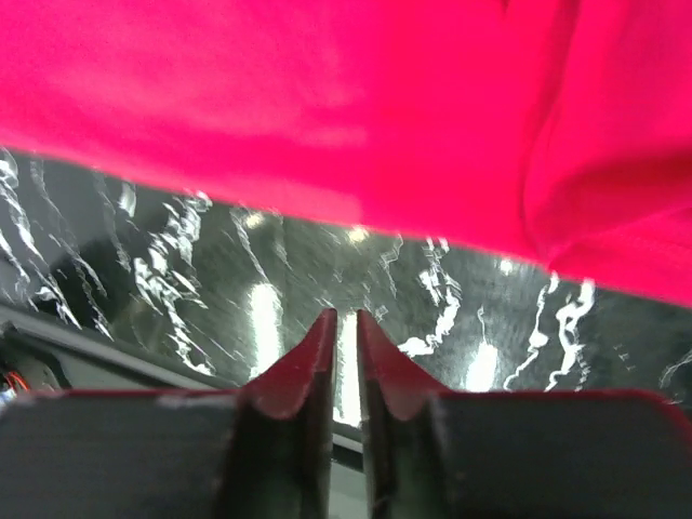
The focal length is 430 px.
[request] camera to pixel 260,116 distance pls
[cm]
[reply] 17.8
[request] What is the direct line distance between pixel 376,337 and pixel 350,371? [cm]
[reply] 13.3
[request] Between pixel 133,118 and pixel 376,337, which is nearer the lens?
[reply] pixel 376,337
